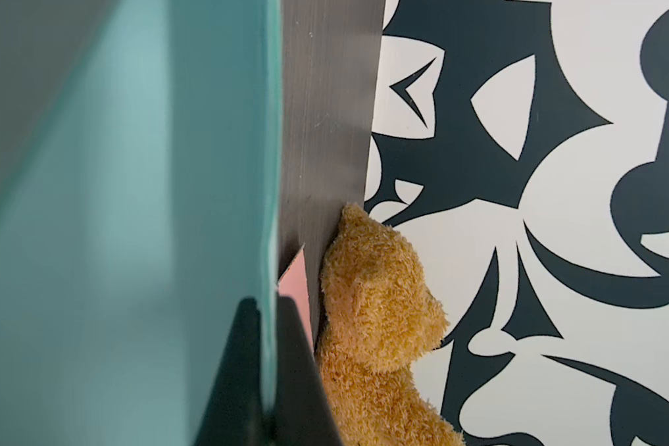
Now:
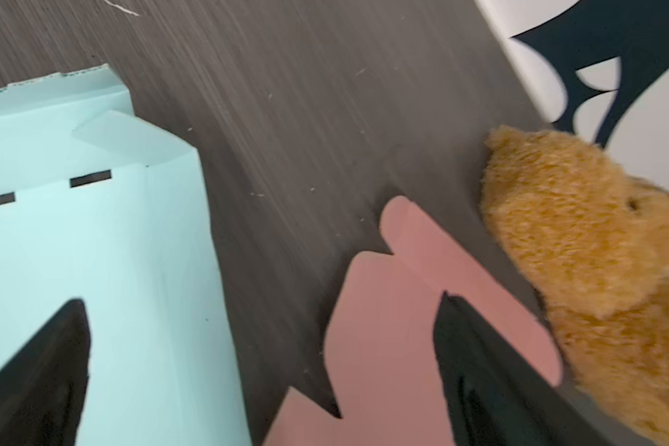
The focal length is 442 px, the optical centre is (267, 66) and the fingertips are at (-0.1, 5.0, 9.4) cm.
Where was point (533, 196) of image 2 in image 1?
[387, 281]
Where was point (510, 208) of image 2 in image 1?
[374, 286]
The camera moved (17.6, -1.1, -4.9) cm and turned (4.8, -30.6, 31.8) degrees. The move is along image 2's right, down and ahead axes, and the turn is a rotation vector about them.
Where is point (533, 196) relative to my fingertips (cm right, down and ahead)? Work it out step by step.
Match in image 1: (387, 281)
Lens distortion: small
Without the rotation = (387, 281) rotated by (-4.8, 30.6, -31.8) degrees = (921, 211)
Disparity in x = 921 − 533 = 388 px
Pixels from centre = 921 − 267 = 654 px
Depth = (focal length × move right − pixels from centre × move ahead) ÷ disparity = (442 × 17.6 − 654 × (-4.9)) ÷ 388 = (7779.2 − (-3204.6)) ÷ 388 = 10983.8 ÷ 388 = 28.3 cm
Right of the camera ≈ 17.1 cm
Down from the camera ≈ 7.8 cm
From the fingertips = (right, down, depth) − fingertips = (17.1, 7.8, 28.3) − (-0.1, 5.0, 9.4) = (17.2, 2.8, 18.9) cm
Between the fingers? no
